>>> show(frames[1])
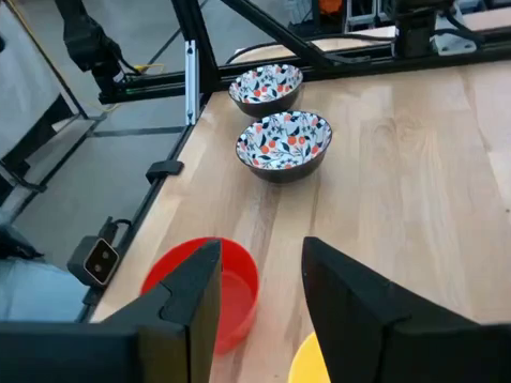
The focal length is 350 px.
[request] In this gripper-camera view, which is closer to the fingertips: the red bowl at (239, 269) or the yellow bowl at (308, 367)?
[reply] yellow bowl
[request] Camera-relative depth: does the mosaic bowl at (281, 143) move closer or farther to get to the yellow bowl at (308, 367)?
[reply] closer
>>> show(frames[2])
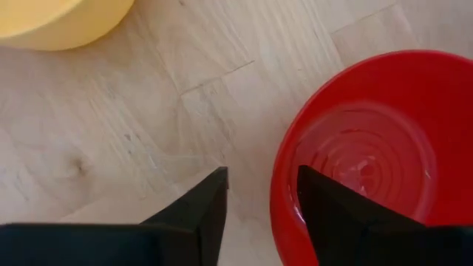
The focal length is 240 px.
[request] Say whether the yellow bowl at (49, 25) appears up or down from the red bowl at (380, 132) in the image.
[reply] up
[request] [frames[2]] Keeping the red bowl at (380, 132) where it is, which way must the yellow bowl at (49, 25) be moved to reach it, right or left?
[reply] right
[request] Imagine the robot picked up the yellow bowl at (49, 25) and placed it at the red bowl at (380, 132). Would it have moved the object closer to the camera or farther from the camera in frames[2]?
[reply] farther
